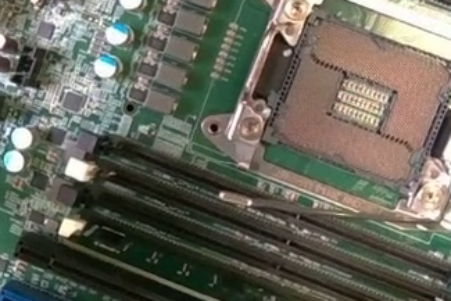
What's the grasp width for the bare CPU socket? Probably around 0.058 m.
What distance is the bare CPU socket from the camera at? Its depth is about 0.203 m.
